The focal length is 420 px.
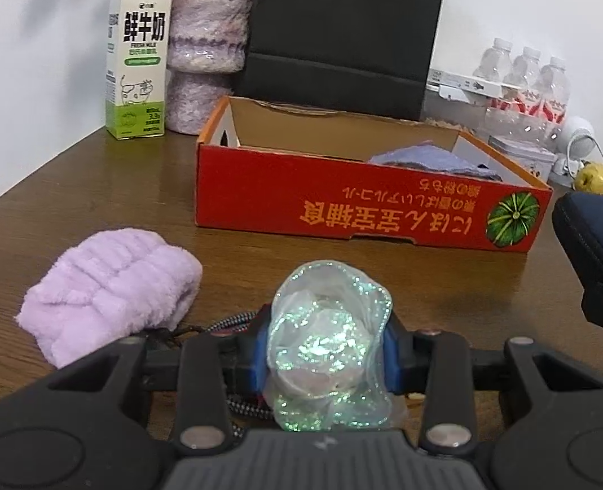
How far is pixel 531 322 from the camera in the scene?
0.29 meters

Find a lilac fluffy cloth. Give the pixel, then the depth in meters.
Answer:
[109,286], 0.181 meters

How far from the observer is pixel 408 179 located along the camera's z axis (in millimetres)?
337

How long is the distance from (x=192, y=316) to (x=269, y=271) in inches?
3.05

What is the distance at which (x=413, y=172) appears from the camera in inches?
13.15

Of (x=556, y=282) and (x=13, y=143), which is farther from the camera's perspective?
(x=13, y=143)

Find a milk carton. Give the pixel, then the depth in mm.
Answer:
[138, 55], 491 mm

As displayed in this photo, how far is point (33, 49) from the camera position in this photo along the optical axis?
617mm

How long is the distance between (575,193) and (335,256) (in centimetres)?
19.7

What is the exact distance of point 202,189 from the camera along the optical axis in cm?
33.1

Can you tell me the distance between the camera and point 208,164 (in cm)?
32.0

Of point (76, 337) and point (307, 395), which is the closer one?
point (307, 395)

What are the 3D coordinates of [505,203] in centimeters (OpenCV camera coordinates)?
(18.9, -3.6, 35.7)

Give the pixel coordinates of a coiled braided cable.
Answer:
(228,326)

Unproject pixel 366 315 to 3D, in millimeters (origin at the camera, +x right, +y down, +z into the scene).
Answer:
(20, 23, 131)

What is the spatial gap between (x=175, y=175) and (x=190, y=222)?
0.11 metres

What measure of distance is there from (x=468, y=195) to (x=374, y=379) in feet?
0.90

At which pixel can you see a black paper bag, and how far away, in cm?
(346,21), 51.9 cm

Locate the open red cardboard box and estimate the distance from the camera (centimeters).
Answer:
[375,202], 34.7 centimeters

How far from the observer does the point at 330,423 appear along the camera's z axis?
4.67 inches

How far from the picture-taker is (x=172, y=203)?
0.39 m

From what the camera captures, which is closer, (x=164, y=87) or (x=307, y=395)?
(x=307, y=395)
